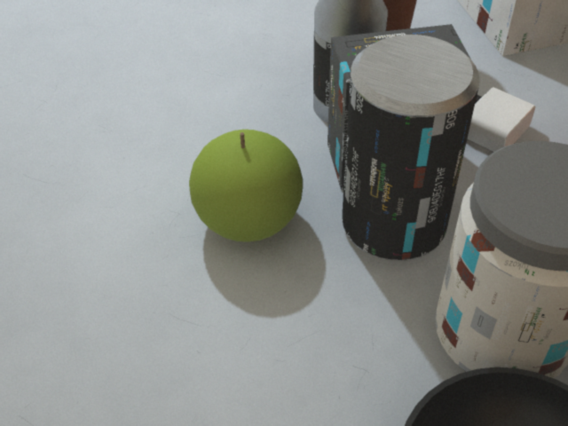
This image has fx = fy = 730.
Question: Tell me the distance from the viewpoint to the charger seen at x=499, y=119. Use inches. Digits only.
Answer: 19.7

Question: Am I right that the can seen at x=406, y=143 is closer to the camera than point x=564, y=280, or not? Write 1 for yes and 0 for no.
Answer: 0

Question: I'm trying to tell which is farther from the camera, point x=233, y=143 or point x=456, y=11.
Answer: point x=456, y=11

